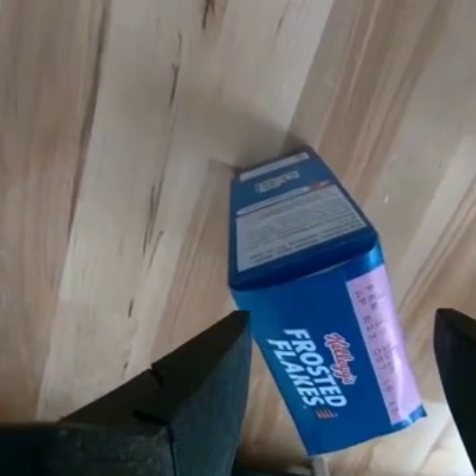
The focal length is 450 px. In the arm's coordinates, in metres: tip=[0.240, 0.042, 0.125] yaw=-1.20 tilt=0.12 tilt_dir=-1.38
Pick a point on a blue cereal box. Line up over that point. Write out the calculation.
Blue cereal box: at (307, 271)
Spot straight below the gripper: (338, 297)
Gap right in the image: about -0.009 m
Gap up in the image: about 0.008 m
Image right, in the arm's axes = (cos(yaw), sin(yaw)) = (cos(-1.20), sin(-1.20)) = (0.362, -0.932)
Image up, in the arm's axes = (-sin(yaw), cos(yaw)) = (0.932, 0.362)
Move = gap right * image right + gap up * image up = -0.009 * (0.362, -0.932) + 0.008 * (0.932, 0.362) = (0.004, 0.011) m
New position = tip + move = (0.240, 0.042) + (0.004, 0.011) = (0.244, 0.053) m
Length of the move = sqrt(0.004^2 + 0.011^2) = 0.012 m
Lined up before the move (within 0.02 m)? 0.012 < 0.02, so yes
